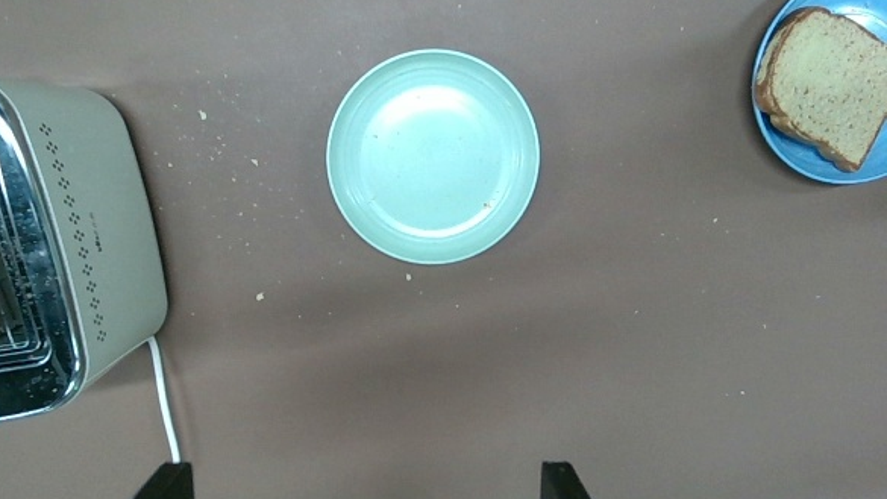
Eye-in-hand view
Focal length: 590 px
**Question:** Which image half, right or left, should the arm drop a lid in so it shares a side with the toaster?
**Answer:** left

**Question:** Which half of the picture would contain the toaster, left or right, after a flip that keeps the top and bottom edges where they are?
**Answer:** right

